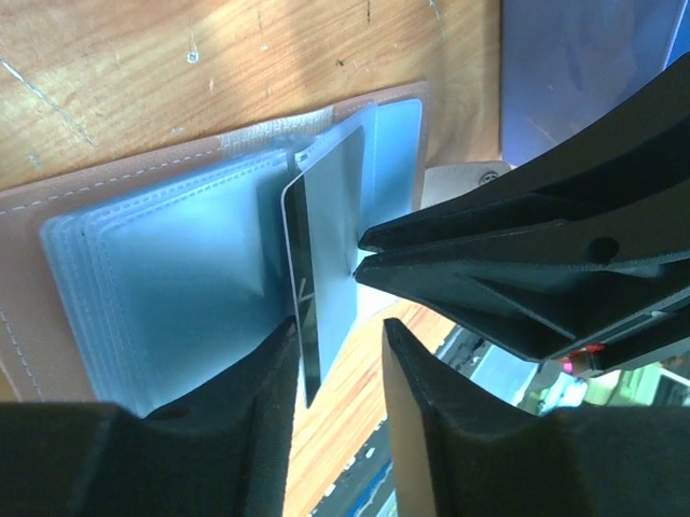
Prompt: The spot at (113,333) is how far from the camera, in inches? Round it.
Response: The camera is 4 inches from the spot at (113,333).

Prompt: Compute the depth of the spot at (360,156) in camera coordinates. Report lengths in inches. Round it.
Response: Close to 6 inches.

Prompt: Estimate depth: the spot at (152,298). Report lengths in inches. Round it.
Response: Looks like 4 inches.

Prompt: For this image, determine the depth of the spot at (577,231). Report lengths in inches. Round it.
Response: About 5 inches from the camera.

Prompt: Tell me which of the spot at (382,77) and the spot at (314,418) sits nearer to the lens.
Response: The spot at (382,77) is in front.

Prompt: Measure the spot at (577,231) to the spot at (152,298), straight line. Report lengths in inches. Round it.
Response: My estimate is 5 inches.

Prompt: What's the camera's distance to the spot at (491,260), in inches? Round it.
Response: Estimated at 6 inches.

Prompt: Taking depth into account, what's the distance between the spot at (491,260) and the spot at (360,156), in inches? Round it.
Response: My estimate is 2 inches.

